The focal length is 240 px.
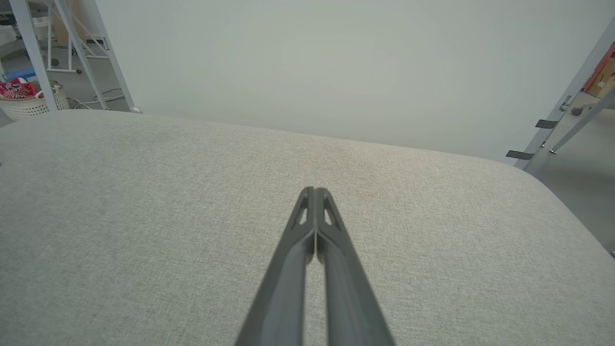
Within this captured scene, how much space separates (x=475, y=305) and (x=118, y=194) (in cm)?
41.1

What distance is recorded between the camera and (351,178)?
1.128ft

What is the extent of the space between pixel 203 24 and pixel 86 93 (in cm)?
148.4

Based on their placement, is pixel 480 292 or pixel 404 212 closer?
pixel 480 292

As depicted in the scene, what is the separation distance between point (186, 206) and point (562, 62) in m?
0.76

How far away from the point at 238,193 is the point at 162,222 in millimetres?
89

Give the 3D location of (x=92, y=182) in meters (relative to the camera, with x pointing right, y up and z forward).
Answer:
(-0.283, -0.014, 0.301)

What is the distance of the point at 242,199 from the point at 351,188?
14.6cm

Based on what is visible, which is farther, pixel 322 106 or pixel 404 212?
pixel 322 106

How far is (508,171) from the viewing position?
416 millimetres

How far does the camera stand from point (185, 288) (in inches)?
8.17

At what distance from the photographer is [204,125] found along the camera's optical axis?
18.24 inches

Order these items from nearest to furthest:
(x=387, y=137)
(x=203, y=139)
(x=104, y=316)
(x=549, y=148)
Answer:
(x=104, y=316) < (x=203, y=139) < (x=387, y=137) < (x=549, y=148)

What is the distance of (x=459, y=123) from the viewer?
59.1 centimetres

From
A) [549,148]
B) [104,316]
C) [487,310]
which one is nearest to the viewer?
[104,316]

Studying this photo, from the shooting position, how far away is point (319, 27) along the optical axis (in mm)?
522

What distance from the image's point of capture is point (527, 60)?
1.571 feet

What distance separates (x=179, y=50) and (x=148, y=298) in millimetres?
640

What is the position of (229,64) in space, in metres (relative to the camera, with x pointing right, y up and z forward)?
(-0.203, 0.285, 0.617)

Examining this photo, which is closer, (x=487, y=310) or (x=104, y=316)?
(x=104, y=316)

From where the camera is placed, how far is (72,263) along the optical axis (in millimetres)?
217

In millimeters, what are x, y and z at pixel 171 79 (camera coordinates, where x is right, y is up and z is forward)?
(-397, 272, 681)

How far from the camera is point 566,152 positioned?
1359 mm
